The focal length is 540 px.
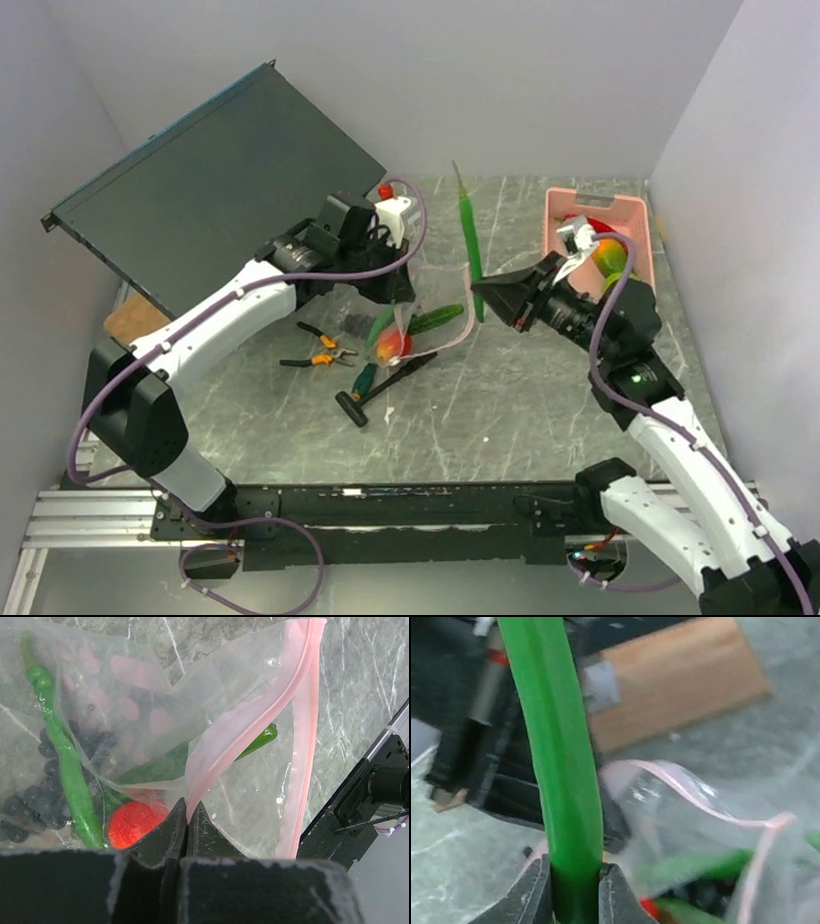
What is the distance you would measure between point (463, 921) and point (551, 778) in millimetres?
481

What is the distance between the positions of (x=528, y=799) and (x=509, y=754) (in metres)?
0.027

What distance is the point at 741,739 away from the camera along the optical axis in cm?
59.0

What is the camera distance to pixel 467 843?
634 millimetres

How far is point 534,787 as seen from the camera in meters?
0.272

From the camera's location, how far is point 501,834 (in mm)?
621

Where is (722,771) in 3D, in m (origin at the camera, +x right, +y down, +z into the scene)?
(0.112, 0.001, 0.567)

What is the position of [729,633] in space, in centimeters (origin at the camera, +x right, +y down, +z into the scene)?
(14.5, -17.4, 70.5)

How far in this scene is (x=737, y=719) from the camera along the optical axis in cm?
61.1

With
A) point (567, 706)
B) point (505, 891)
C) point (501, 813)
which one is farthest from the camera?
point (505, 891)

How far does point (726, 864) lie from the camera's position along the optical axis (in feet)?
1.441

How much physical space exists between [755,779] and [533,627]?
463 mm

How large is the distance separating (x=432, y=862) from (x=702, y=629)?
45.8cm

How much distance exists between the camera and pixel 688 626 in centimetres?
74.8

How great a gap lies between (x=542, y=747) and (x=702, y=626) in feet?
2.153

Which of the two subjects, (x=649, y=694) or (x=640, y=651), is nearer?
(x=649, y=694)

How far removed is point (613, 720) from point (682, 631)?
173mm

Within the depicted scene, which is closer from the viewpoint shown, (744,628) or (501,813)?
(501,813)

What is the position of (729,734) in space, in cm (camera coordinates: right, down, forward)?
(12.5, -3.9, 60.0)

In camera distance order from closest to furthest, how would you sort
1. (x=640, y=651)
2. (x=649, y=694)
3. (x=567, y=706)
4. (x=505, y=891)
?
(x=567, y=706) < (x=505, y=891) < (x=649, y=694) < (x=640, y=651)

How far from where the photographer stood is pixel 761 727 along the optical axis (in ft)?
1.931

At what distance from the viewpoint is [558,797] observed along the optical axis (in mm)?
124

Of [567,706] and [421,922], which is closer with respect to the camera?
[567,706]
